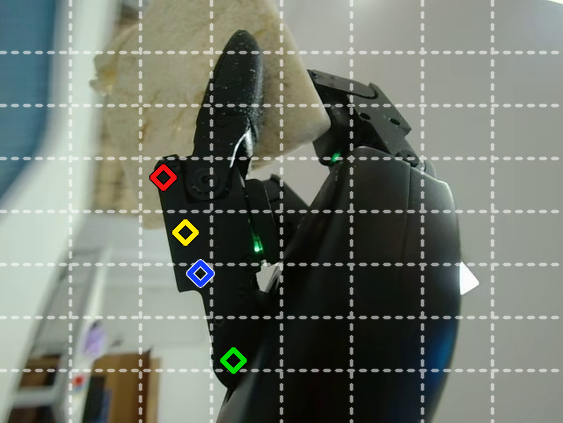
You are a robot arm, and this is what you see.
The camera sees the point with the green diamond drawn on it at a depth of 0.073 metres.
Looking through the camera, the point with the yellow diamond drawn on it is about 0.077 metres away.
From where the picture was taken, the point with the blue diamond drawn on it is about 0.076 metres away.
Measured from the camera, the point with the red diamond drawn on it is 0.078 metres away.
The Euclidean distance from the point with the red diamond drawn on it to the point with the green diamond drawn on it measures 0.056 metres.
